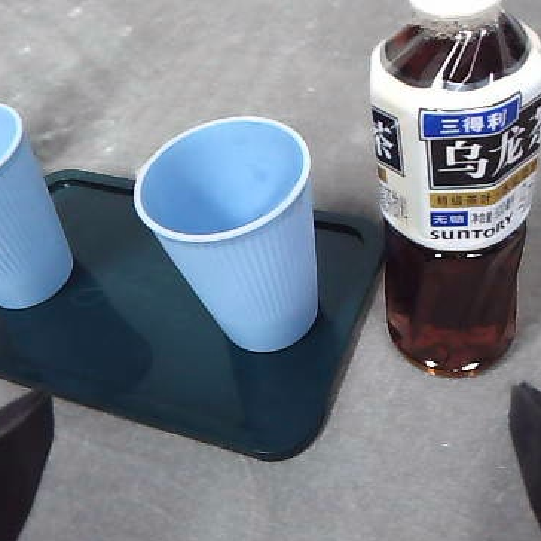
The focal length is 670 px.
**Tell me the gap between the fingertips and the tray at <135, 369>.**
10.3 inches.

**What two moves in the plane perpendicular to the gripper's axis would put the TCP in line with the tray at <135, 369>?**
3.2 inches left, then 4.9 inches down.

